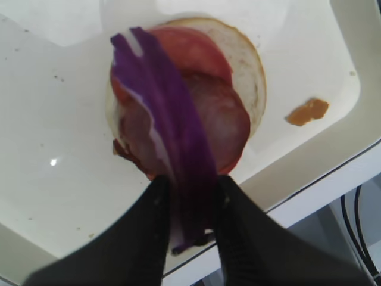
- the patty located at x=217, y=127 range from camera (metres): 0.13
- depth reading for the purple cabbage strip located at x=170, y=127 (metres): 0.10
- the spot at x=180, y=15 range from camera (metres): 0.15
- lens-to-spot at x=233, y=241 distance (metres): 0.08
